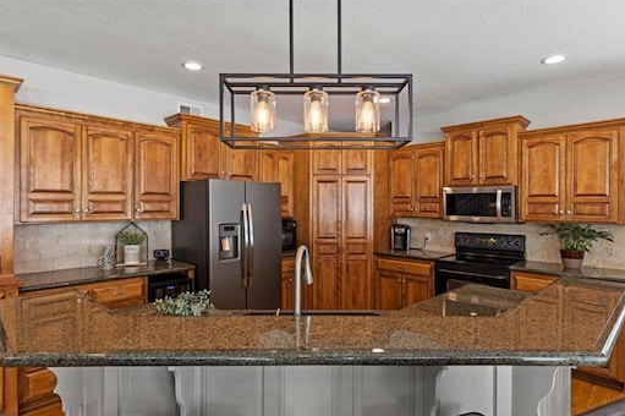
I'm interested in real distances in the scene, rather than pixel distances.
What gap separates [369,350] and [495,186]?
3.31 m

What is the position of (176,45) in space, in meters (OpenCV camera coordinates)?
(-0.99, -1.18, 2.87)

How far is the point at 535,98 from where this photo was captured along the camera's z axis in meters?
4.08

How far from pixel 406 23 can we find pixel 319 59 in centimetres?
78

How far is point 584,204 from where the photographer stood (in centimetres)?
345

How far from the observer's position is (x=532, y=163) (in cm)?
373

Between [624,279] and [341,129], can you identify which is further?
[341,129]

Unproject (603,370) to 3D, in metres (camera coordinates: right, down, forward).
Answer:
(2.34, 1.30, 3.17)

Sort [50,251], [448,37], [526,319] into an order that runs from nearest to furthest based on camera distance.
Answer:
[526,319] < [448,37] < [50,251]

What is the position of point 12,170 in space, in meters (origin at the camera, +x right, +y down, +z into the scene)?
(-2.03, -0.25, 2.67)

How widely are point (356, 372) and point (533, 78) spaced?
3336 mm

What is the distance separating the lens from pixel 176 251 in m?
3.96

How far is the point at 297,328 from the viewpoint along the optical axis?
1404 mm

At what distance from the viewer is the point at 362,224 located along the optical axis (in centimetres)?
472

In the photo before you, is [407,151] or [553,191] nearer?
[553,191]

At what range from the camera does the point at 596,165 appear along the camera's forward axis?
133 inches

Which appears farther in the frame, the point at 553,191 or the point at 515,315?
the point at 553,191

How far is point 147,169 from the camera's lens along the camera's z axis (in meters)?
3.60

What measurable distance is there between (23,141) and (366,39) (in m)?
2.62

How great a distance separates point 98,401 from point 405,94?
11.9 ft

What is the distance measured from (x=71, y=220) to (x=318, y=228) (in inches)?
98.9

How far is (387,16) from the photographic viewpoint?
2406mm

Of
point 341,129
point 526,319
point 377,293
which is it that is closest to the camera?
point 526,319
